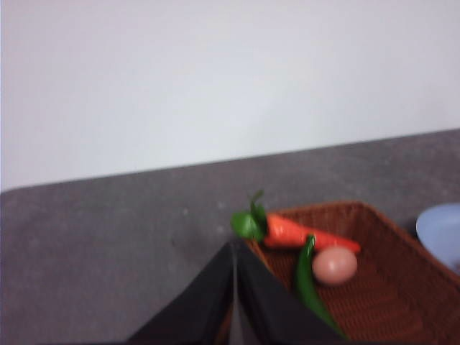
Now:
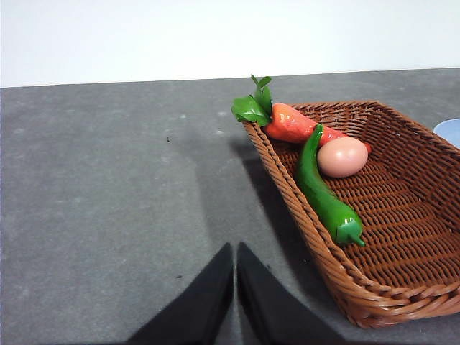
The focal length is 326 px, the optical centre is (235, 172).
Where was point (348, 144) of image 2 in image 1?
[339, 254]
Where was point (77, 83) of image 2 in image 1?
[84, 178]
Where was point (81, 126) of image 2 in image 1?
[92, 232]
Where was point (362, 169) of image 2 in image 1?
[354, 272]
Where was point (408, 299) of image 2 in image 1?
out of view
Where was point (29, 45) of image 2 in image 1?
[40, 150]
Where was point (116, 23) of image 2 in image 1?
[121, 124]
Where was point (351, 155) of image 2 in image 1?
[342, 265]
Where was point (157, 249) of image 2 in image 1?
out of view
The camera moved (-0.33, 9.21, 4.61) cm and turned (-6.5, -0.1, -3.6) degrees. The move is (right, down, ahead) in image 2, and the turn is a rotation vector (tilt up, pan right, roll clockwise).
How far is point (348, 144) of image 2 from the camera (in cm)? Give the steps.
In image 1: (339, 254)
Lens distortion: small
Without the rotation = (339, 254) rotated by (6.5, 0.1, 3.6) degrees = (333, 222)
Disparity in y = 222 − 144 = 78 px
Pixels from centre = 222 − 172 = 50 px
Depth = (focal length × move down − pixels from centre × move ahead) ÷ disparity = (326 × 9.21 − 50 × 4.61) ÷ 78 = (3002.46 − 230.5) ÷ 78 = 2771.96 ÷ 78 = 35.5 cm
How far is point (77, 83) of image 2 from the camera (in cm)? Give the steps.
In image 1: (84, 178)
Lens distortion: small
Without the rotation = (84, 178) rotated by (6.5, 0.1, 3.6) degrees = (85, 131)
Disparity in y = 131 − 83 = 48 px
Pixels from centre = 131 − 172 = -41 px
Depth = (focal length × move down − pixels from centre × move ahead) ÷ disparity = (326 × 9.21 − (-41) × 4.61) ÷ 48 = (3002.46 − (-189.01)) ÷ 48 = 3191.47 ÷ 48 = 66.5 cm
